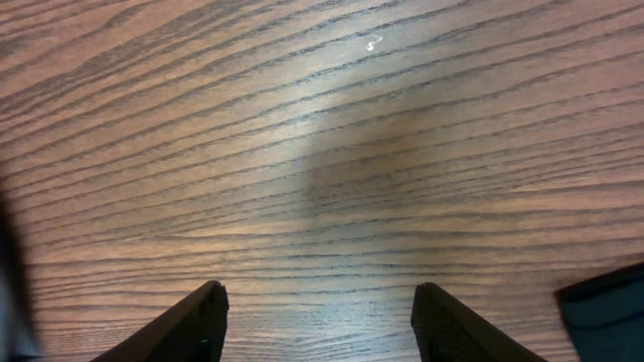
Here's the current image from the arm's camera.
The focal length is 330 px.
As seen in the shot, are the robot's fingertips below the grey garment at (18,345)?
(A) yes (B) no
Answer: B
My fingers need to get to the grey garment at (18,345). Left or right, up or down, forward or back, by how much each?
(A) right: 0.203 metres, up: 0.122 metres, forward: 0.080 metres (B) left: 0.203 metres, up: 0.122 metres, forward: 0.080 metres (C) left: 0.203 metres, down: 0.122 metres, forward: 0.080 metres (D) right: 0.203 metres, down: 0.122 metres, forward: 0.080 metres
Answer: C
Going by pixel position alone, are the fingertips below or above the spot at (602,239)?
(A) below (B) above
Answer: A
